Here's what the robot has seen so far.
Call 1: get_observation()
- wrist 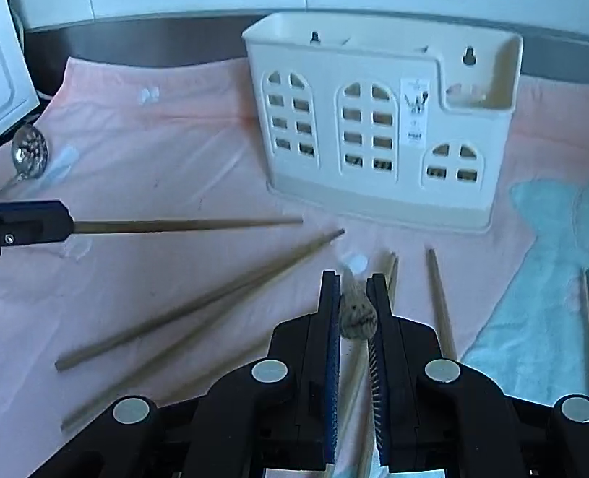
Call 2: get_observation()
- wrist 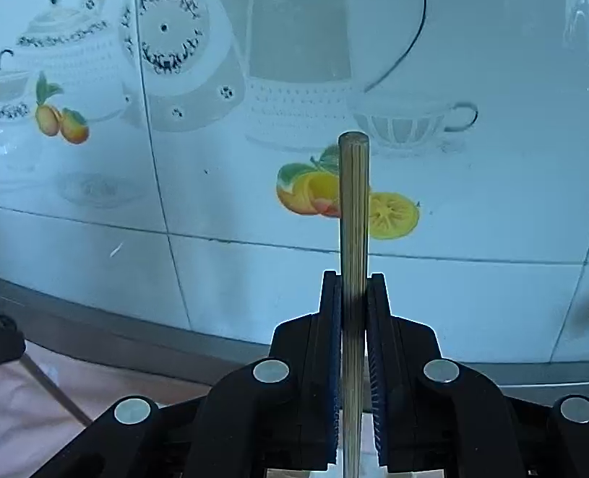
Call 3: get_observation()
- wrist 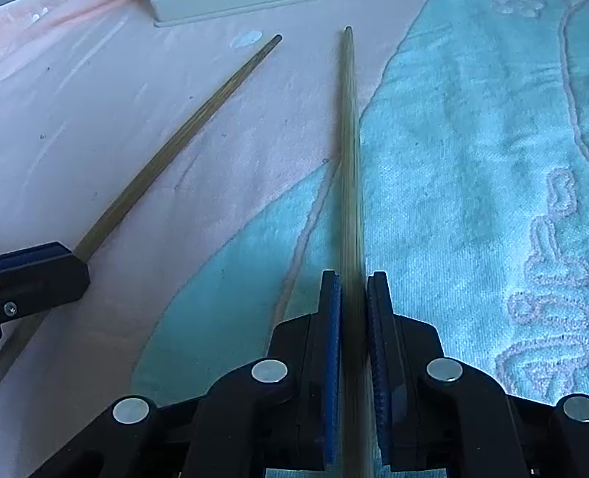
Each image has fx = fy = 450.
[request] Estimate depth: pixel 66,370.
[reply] It's about 5.6 inches away.
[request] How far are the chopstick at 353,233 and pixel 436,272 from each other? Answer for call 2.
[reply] Around 9.0 inches.
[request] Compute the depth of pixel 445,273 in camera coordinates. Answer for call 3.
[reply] Close to 5.1 inches.
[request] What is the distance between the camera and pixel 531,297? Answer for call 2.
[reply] It's about 12.1 inches away.
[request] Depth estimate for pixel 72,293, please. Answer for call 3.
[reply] Around 6.1 inches.
